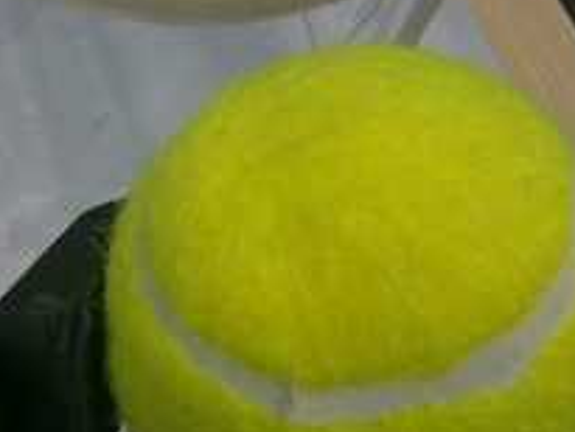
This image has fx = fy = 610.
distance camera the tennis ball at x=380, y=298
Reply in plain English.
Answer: Close to 0.059 meters.
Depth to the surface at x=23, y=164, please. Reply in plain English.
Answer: About 0.316 meters from the camera.
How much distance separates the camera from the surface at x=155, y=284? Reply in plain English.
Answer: About 0.067 meters from the camera.
